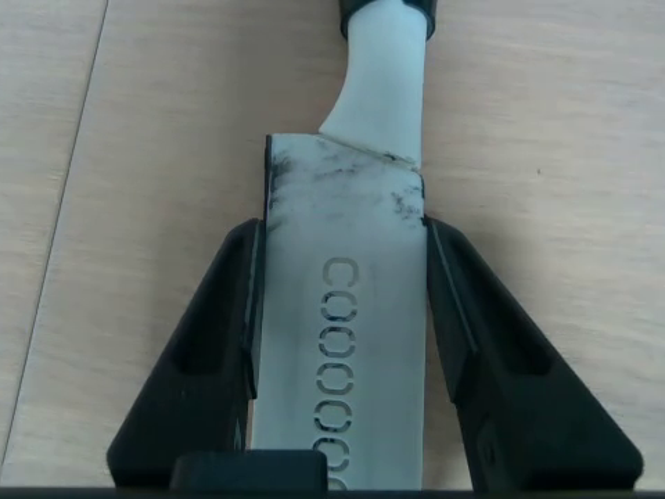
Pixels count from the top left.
Taking depth into account, pixel 588,252 and the knife at pixel 341,319 are 8.2 centimeters apart.
The range from the camera to the knife at pixel 341,319 is 11.6 centimeters.
The scene depth at pixel 500,21 is 15.9 centimeters.
A string stretched from pixel 500,21 to pixel 557,264 would measure 8.7 centimeters.
From where the picture was taken, pixel 588,252 is about 14.1 centimeters away.
Going straight from pixel 547,161 to pixel 475,39 covers 4.9 centimeters.
